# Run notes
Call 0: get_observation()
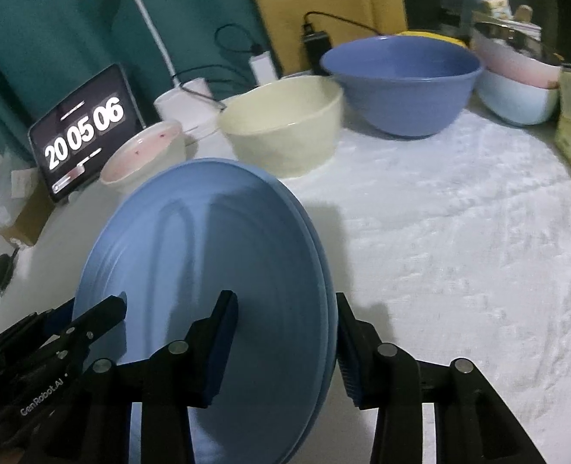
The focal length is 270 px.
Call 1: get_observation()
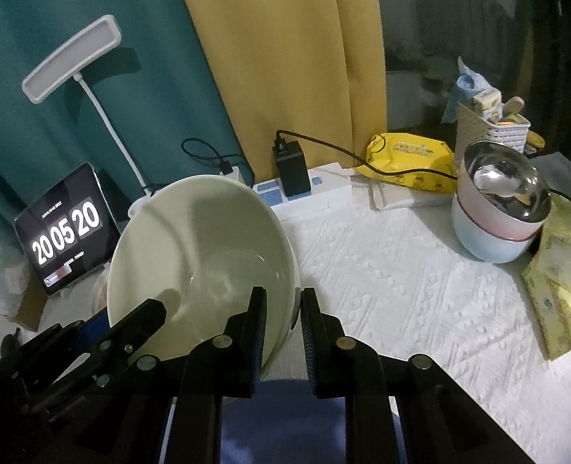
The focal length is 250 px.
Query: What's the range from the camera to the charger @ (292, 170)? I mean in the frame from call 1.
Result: Roughly 31.3 cm from the viewpoint.
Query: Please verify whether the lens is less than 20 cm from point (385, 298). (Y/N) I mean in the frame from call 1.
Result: N
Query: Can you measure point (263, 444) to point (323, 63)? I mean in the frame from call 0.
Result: Estimated: 27.9 cm.
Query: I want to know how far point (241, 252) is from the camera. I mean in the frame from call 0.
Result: Roughly 13.9 cm.
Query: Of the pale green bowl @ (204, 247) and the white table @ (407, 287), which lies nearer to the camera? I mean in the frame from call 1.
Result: Closer: the pale green bowl
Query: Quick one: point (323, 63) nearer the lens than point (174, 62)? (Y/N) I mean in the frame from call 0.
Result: Y
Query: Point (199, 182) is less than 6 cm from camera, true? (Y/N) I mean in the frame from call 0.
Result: N
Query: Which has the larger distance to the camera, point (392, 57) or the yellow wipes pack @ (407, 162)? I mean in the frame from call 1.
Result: That would be point (392, 57).
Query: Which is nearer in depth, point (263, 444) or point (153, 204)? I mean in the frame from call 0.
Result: Point (263, 444) is closest.
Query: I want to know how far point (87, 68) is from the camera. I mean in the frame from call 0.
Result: Roughly 33.3 cm.
